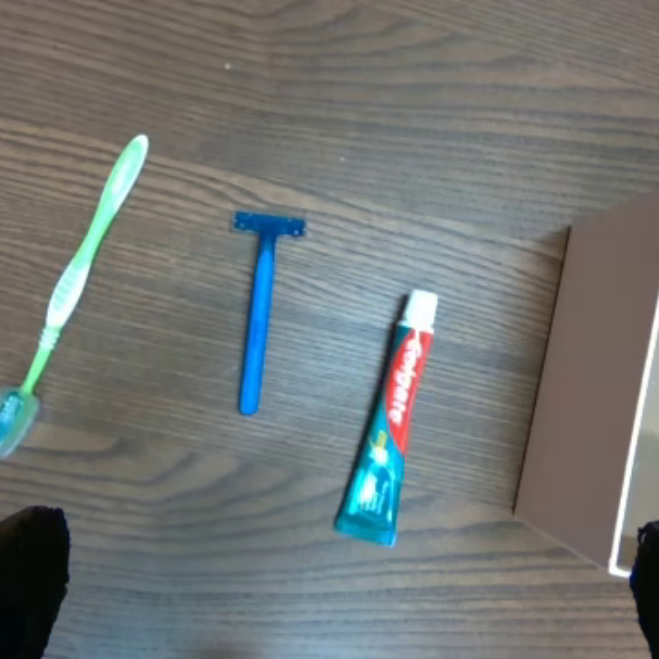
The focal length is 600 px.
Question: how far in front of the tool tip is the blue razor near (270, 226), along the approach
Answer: approximately 258 millimetres

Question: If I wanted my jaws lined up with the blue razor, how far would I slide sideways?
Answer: left 44 millimetres

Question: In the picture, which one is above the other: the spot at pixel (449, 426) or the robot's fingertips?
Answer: the spot at pixel (449, 426)

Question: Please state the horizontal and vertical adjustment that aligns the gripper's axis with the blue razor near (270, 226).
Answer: left 44 millimetres, down 23 millimetres

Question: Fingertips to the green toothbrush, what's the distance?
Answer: approximately 268 millimetres

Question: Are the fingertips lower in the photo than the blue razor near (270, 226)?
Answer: yes

